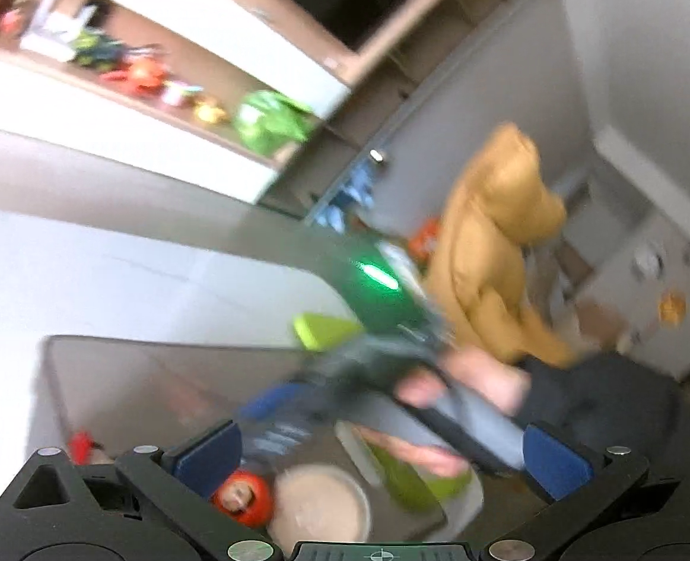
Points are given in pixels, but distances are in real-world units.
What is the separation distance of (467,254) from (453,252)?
0.152 feet

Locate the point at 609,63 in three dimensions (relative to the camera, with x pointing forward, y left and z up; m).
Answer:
(3.228, -2.382, 2.092)

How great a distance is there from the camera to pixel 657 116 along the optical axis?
325.9 cm

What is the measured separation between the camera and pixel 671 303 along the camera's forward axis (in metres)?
4.139

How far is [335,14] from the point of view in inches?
71.97

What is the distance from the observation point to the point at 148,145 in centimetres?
172.5

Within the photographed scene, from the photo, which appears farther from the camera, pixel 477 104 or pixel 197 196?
pixel 477 104

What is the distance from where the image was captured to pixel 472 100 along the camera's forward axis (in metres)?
2.810

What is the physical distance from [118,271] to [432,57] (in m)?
2.238

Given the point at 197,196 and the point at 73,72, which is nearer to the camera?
the point at 73,72

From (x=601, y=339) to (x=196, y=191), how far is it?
2.785 metres

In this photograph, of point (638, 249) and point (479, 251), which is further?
point (638, 249)

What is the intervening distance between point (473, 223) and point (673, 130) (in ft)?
11.731

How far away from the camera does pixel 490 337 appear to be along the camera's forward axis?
43.56 inches

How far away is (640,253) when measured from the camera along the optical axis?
446.5 cm

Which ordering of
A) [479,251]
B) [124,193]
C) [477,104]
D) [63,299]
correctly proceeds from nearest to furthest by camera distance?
[63,299]
[479,251]
[124,193]
[477,104]

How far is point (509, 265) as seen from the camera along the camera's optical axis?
141.6 centimetres

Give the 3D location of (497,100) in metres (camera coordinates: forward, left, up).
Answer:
(2.930, -1.086, 1.340)

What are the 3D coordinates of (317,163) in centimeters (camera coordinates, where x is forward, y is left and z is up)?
(264.1, 17.2, 71.3)

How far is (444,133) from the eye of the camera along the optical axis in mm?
2941

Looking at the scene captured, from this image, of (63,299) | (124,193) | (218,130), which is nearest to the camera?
(63,299)

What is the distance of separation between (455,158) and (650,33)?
1.930 meters

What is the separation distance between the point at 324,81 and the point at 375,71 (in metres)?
0.471
